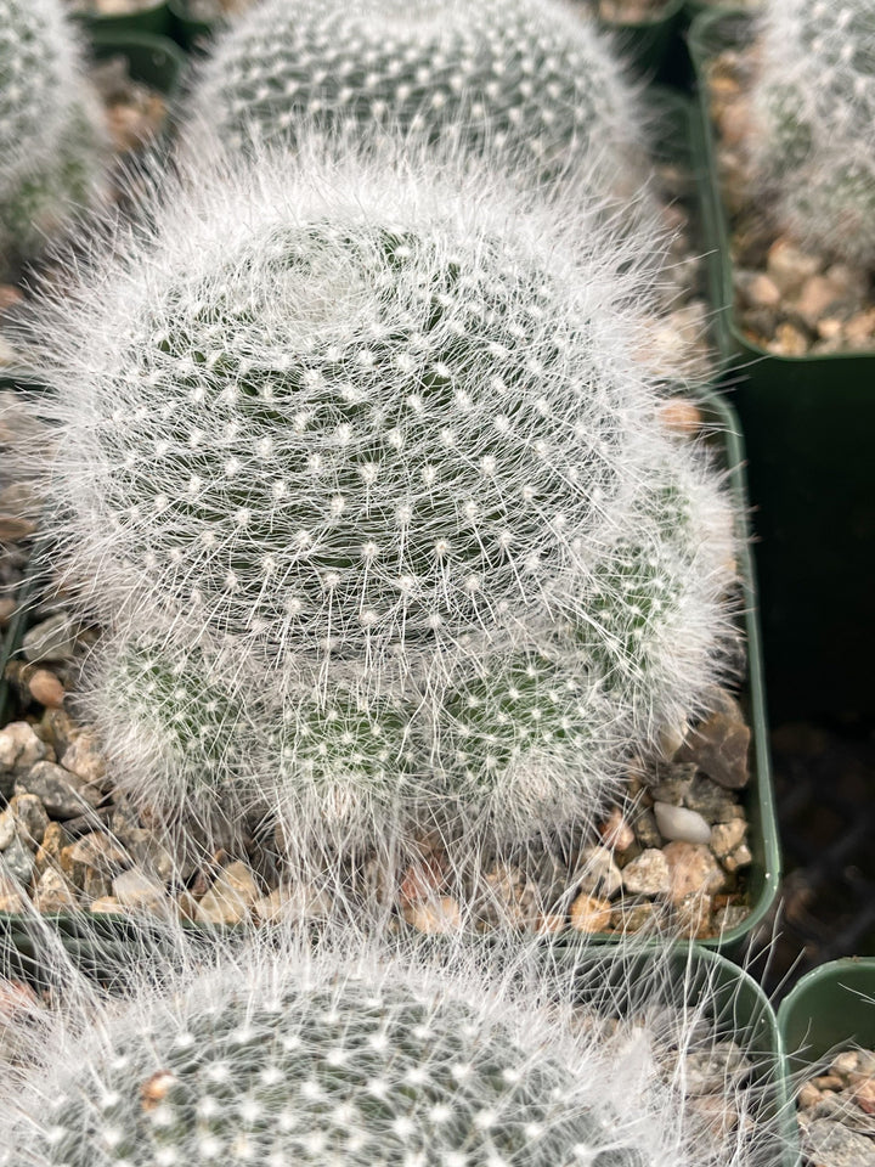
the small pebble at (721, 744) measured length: 0.011 meters
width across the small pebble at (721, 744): 0.008 meters
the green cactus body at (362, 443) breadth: 0.052 meters
